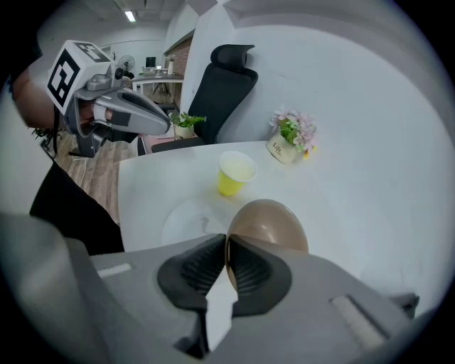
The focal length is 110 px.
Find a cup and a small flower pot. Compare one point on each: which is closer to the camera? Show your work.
Cup: at (237, 168), depth ~ 20.0 cm
Small flower pot: at (285, 152), depth ~ 36.2 cm
Depths: 20.0 < 36.2
Closer: cup
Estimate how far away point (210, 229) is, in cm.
17.7
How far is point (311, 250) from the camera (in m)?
0.207
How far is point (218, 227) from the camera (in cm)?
18.5
